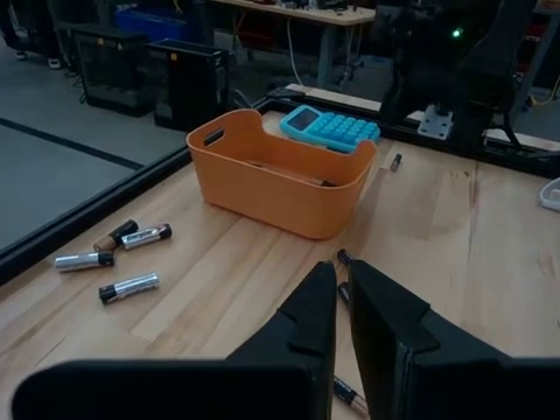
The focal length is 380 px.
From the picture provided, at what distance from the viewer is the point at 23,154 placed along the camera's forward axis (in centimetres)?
225.1

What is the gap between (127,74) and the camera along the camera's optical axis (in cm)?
259.3

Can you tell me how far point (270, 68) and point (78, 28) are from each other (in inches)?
64.14

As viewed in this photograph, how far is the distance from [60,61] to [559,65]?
4.46m

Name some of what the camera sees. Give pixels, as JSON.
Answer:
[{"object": "battery", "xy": [342, 259]}]

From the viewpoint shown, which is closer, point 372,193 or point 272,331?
point 272,331

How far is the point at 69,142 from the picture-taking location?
2.40 meters

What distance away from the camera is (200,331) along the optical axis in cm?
31.8

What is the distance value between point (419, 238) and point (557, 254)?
0.533 feet

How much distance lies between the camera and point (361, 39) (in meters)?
3.45

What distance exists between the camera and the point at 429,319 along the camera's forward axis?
68 mm

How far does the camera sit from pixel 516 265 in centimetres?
40.3

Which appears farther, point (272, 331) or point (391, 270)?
point (391, 270)

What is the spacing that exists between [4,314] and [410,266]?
14.77 inches

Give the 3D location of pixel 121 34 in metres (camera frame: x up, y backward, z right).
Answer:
(1.147, -2.524, -1.029)

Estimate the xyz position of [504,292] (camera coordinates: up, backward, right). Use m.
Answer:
(-0.084, -0.369, 0.229)

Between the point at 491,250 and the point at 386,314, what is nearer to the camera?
the point at 386,314

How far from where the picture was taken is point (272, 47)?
3.41 meters
